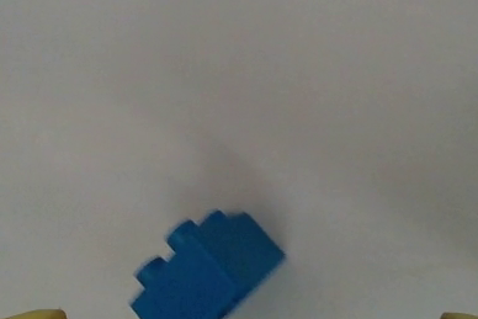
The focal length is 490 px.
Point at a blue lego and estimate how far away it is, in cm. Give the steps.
Position in the image: (222, 258)
Edges: (167, 238), (231, 310)
Size in pixels = sqrt((231 - 167)**2 + (310 - 238)**2) = 96 px
Actual size ~ 2.5 cm
Distance from the camera = focal length * actual size / size in pixels = 490 * 2.5 / 96 = 12.8 cm
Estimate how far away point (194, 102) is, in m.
0.16
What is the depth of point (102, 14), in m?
0.17
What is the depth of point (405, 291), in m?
0.13
